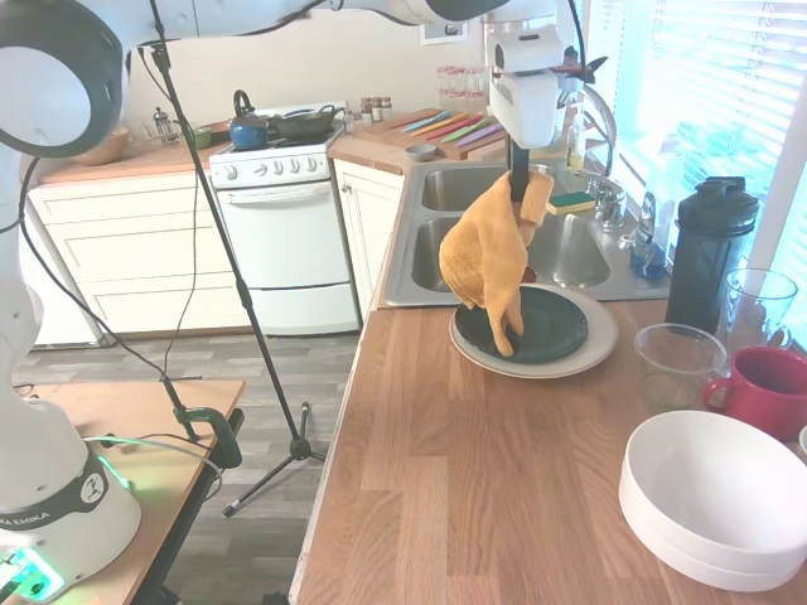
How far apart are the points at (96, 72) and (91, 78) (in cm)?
0.7
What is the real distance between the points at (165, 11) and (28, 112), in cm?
13.9
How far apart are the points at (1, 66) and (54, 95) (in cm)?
3.3
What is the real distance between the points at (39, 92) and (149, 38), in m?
0.121
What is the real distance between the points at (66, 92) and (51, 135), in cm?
3.6
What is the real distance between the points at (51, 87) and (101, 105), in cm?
3.4
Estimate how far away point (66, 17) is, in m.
0.366
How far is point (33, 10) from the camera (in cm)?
35.4
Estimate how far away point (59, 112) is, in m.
0.368
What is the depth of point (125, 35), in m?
0.414
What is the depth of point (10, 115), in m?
0.358
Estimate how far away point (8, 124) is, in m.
0.363
